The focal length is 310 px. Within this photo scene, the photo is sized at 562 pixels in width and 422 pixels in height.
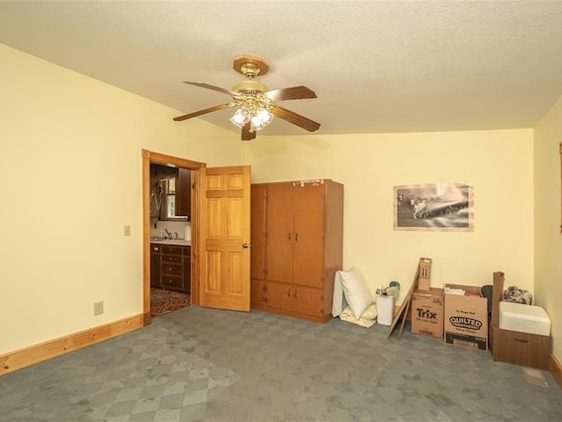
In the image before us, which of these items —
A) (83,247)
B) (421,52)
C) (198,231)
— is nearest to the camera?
(421,52)

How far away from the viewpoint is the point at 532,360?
2714 mm

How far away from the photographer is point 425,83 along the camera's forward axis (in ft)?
8.50

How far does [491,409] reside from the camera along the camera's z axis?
2.13m

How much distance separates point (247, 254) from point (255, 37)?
280 centimetres

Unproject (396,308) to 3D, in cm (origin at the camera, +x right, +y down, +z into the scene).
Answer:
(154, 130, 404)

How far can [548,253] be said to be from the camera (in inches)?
118

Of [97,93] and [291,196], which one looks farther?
[291,196]

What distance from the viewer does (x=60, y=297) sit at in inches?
116

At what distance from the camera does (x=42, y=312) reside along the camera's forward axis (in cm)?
281

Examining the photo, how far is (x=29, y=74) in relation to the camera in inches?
106

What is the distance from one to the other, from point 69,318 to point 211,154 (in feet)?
8.67

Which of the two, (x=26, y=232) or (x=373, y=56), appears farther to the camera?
(x=26, y=232)

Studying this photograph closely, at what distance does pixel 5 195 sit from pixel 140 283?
5.10ft

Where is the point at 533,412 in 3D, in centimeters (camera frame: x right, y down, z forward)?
(178, 141, 210)

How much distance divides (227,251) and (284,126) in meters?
1.90

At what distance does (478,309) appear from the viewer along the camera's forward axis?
313cm

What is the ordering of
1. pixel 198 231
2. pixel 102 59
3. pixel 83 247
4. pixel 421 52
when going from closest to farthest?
pixel 421 52
pixel 102 59
pixel 83 247
pixel 198 231

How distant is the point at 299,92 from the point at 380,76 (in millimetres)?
887

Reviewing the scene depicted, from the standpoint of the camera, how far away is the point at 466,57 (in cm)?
214

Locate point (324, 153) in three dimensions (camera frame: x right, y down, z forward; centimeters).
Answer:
(65, -87, 461)

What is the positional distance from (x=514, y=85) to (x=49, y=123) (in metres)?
4.06

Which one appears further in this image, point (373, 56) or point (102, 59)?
point (102, 59)
